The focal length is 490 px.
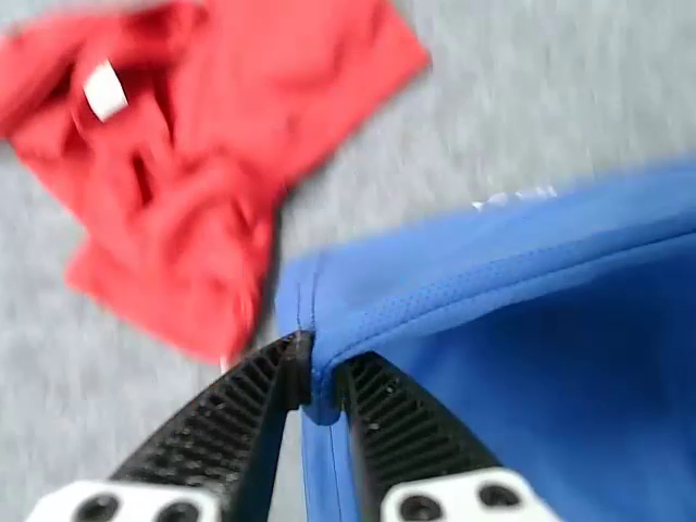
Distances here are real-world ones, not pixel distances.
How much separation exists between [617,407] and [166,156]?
8.46 inches

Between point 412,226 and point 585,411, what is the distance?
3.96 inches

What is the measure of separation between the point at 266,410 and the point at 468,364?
0.409ft

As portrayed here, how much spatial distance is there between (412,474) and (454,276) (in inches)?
1.83

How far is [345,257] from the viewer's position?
219 millimetres

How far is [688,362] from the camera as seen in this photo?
18.6 cm

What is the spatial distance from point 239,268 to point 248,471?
0.457 feet

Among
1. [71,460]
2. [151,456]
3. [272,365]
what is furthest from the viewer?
[71,460]

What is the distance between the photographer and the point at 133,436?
0.722 ft

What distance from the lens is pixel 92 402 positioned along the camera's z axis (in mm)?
226

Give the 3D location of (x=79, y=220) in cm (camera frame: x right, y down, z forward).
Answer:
(-12.7, -1.8, 24.6)

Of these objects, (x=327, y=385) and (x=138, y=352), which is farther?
(x=138, y=352)

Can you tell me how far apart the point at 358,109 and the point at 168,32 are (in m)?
0.101

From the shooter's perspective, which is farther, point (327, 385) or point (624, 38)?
point (624, 38)

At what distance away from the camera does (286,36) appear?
0.775ft

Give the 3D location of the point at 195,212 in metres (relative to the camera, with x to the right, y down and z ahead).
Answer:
(-0.062, -0.020, 0.218)

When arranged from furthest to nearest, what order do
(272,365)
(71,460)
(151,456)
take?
(71,460), (272,365), (151,456)

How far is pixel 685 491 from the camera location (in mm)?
182

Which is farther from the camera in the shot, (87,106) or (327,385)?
(87,106)

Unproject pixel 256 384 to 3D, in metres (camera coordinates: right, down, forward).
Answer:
(-0.017, 0.027, 0.107)

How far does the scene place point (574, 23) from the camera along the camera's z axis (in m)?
0.238

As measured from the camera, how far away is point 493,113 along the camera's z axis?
23.3 cm

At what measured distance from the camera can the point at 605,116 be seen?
0.225 metres
